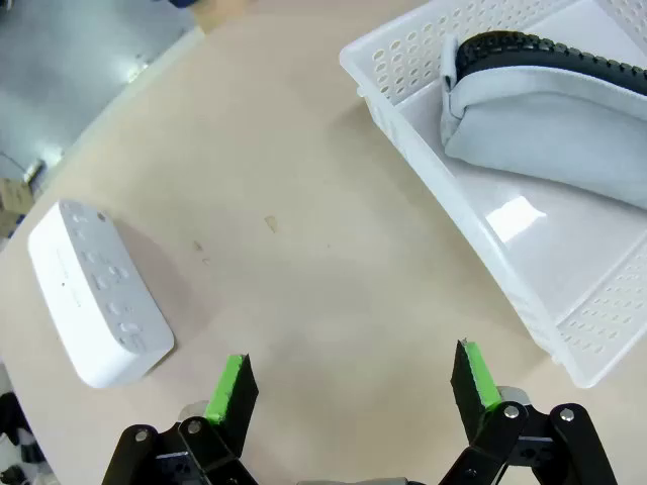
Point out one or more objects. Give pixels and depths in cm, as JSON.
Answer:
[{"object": "white rectangular box", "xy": [97, 293], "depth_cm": 19.9}]

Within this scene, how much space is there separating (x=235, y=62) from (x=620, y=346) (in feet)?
1.10

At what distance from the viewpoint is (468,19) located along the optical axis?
0.652ft

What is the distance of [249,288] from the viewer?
0.819ft

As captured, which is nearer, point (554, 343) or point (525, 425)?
point (525, 425)

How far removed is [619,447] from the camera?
0.19 m

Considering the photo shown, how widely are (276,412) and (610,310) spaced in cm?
23.0

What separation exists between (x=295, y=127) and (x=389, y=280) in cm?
12.9

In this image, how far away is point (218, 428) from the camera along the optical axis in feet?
0.32

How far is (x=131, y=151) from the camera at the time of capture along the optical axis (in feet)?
0.92

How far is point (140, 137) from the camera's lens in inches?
11.02

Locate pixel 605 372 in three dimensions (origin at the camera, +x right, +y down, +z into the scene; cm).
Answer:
(13.1, 5.3, 13.4)

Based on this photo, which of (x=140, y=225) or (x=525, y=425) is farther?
(x=140, y=225)

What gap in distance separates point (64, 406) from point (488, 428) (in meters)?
0.37

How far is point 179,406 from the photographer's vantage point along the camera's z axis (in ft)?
0.82

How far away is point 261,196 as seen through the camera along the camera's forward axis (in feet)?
0.83

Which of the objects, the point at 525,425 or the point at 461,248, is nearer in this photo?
the point at 525,425

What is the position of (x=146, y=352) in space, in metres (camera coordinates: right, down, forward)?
(-0.118, 0.058, 0.209)
